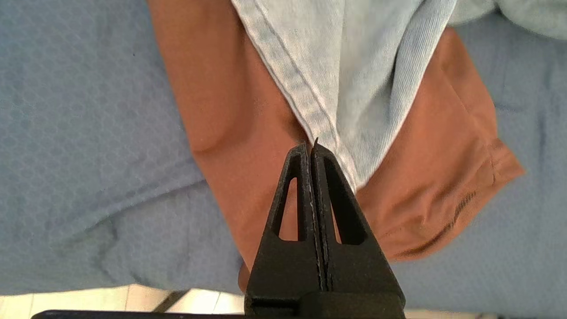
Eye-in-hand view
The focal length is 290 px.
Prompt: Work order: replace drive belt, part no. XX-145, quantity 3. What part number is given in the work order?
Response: The part number is XX-145.

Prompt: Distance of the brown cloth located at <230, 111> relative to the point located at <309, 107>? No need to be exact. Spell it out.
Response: six centimetres

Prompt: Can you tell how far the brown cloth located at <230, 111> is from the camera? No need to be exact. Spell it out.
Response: twenty centimetres

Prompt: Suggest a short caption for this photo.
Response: Black gripper over rumpled fabrics

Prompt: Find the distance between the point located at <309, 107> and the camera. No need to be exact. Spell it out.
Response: seventeen centimetres

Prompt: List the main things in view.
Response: Brown cloth, pale grey fabric, blue-grey sheet, black gripper

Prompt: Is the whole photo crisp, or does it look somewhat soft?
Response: It looks somewhat soft, without much crisp detail.

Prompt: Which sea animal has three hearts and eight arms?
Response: The octopus has three hearts and eight arms.

